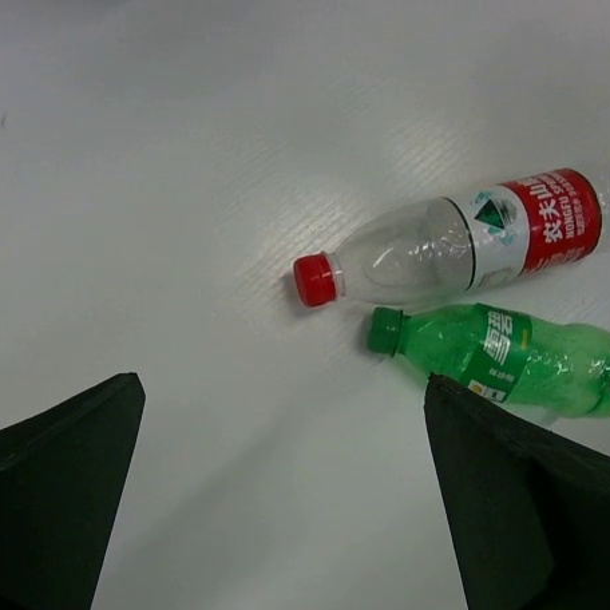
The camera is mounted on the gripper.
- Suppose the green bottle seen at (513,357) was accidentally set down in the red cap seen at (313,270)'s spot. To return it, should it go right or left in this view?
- Right
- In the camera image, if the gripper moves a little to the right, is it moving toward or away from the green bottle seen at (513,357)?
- Toward
